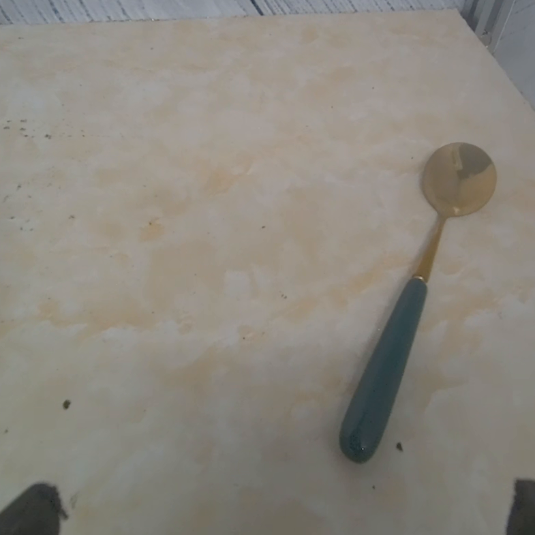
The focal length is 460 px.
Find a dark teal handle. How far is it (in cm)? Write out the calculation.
Location: (384, 373)
Edge pixels: (351, 459), (416, 277)
Span in pixels = sqrt((416 - 351)^2 + (459 - 277)^2) = 193 px
Physical span: about 8.5 cm
Depth = focal length * physical span / span in pixels = 460 * 8.5 / 193 = 20.3 cm
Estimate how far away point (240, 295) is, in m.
0.218
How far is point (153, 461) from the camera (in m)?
0.173
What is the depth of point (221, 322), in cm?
21.0
